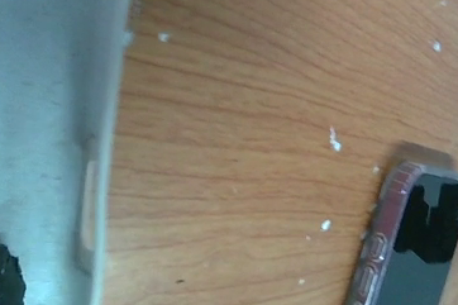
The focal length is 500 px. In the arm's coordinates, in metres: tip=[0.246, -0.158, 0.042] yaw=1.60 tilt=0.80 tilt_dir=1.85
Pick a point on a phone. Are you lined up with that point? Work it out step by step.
Phone: pixel (421, 206)
Going straight down, the gripper lands at: (146, 211)
Gap right in the picture ≈ 0.122 m
Gap up in the picture ≈ -0.040 m
Picture right, in the arm's axes = (cos(yaw), sin(yaw)) = (cos(1.60), sin(1.60)) = (-0.029, 1.000)
Picture up, in the arm's axes = (-sin(yaw), cos(yaw)) = (-1.000, -0.029)
Move = gap right × picture right + gap up × picture up = 0.122 × (-0.029, 1.000) + (-0.040) × (-1.000, -0.029) = (0.036, 0.123) m
Target = tip + move = (0.246, -0.158) + (0.036, 0.123) = (0.282, -0.035) m
Length of the move = √(0.036² + 0.123²) = 0.128 m
Lined up (within 0.02 m)? 0.128 ≥ 0.02, so no
